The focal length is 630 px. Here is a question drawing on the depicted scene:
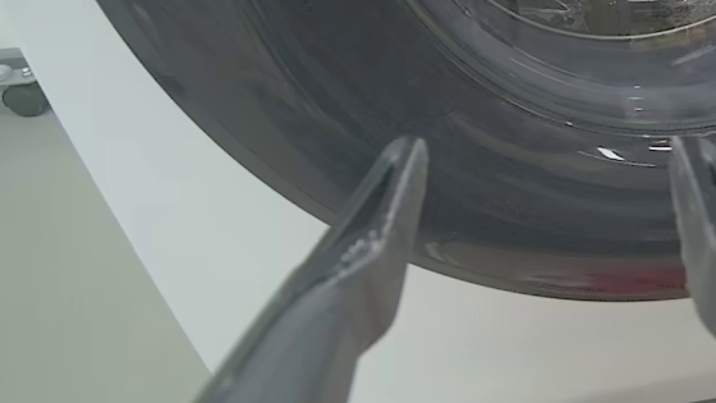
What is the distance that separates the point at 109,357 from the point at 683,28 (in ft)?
2.074

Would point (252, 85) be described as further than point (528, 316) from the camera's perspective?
No

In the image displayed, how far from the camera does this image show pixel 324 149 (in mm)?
312

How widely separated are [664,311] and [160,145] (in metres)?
0.323

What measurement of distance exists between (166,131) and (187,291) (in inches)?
4.73

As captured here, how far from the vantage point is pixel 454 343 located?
17.46 inches

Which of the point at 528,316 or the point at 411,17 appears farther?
the point at 528,316

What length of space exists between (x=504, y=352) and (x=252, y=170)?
0.230m

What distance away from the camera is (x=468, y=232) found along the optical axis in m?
0.335

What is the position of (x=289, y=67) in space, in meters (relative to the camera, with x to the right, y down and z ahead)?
(-0.029, -0.059, 0.290)

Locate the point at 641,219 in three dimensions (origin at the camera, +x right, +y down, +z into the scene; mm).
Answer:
(150, 12, 316)

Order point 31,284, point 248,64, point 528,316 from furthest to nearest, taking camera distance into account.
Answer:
1. point 31,284
2. point 528,316
3. point 248,64

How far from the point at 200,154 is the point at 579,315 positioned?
0.254 m

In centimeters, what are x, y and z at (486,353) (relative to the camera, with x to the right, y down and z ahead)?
(9.0, 10.9, 44.9)

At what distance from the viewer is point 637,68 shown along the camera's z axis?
0.306 meters

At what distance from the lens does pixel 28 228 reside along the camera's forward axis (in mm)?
900

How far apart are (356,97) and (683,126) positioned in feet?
0.555

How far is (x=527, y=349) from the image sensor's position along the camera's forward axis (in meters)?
0.443

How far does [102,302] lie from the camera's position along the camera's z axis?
2.559 ft

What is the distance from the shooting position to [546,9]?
0.992 feet

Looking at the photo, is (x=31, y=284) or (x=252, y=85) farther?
(x=31, y=284)

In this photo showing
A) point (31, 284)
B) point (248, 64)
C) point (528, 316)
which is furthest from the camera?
point (31, 284)

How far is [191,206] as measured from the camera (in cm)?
37.7
